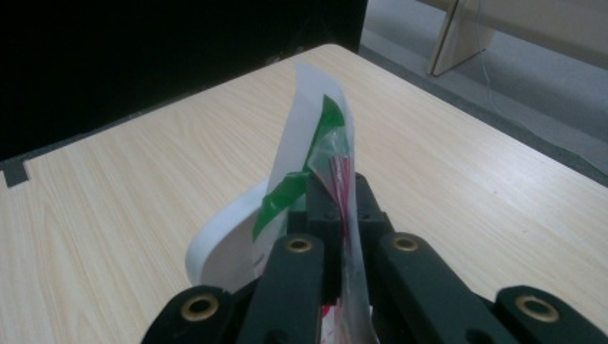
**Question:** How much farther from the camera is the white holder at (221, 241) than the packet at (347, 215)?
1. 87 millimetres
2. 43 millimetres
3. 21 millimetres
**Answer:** 2

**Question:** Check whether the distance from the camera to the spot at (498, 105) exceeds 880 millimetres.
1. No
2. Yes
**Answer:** 2

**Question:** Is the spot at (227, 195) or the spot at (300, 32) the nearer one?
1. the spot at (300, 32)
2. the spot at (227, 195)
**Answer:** 2

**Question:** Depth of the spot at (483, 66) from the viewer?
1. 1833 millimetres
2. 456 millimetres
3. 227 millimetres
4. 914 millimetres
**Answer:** 1

